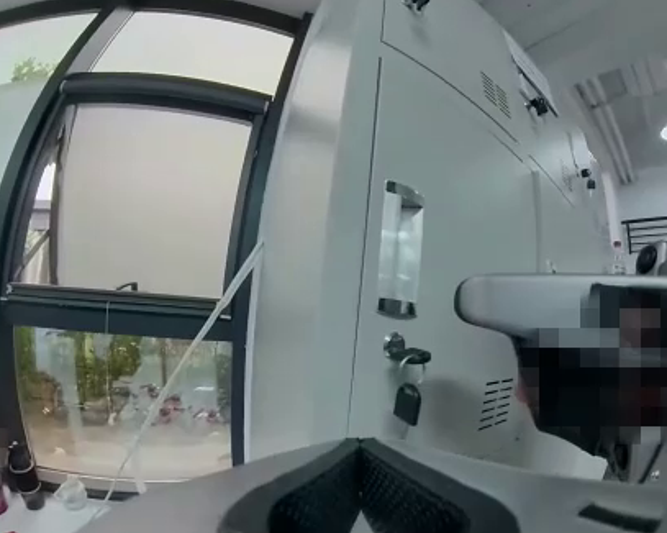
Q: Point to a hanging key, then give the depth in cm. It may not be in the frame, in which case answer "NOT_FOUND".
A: column 405, row 396, 14.1 cm
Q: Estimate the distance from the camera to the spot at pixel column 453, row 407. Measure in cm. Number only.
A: 19.6
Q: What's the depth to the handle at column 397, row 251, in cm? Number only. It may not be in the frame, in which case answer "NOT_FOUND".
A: 19.0
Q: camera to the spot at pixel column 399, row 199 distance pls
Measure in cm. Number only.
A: 19.6
